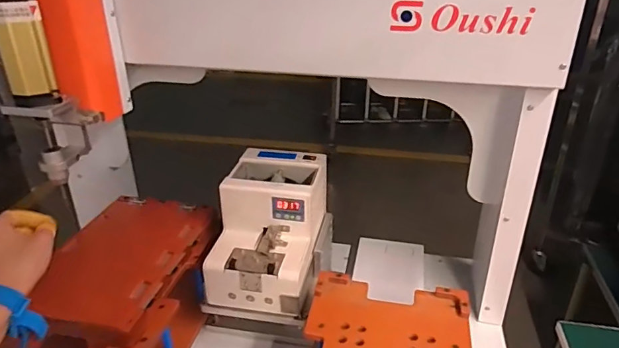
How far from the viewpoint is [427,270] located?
0.828 meters

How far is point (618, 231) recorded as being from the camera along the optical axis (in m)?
1.226

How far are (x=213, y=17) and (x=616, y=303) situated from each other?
1.164 metres

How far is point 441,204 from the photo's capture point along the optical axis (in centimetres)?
237.7

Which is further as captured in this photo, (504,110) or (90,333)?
(504,110)

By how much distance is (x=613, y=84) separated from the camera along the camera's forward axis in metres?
1.582

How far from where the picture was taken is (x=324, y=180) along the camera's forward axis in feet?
2.274

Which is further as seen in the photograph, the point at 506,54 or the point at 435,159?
the point at 435,159

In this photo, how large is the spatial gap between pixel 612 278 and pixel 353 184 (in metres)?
1.460

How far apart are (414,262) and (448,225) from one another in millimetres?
1647

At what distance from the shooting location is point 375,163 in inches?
98.15

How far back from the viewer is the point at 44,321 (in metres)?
0.477

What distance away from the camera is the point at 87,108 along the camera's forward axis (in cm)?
57.4

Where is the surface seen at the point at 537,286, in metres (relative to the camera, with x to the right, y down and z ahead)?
(0.853, 0.418, 1.714)

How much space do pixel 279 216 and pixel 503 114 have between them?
33.5cm

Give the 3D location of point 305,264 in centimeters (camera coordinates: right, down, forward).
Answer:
(-0.4, 11.9, 61.1)

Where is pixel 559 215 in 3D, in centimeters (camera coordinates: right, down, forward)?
(97.9, 16.1, 178.5)

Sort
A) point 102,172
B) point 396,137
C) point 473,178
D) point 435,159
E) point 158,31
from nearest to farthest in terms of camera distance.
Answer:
point 158,31 < point 473,178 < point 102,172 < point 435,159 < point 396,137

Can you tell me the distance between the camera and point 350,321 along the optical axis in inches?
21.98

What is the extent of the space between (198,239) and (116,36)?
291mm

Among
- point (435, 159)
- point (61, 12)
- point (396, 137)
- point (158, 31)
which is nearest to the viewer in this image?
point (61, 12)

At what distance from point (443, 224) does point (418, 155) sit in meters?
0.383

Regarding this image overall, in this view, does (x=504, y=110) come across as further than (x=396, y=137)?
No
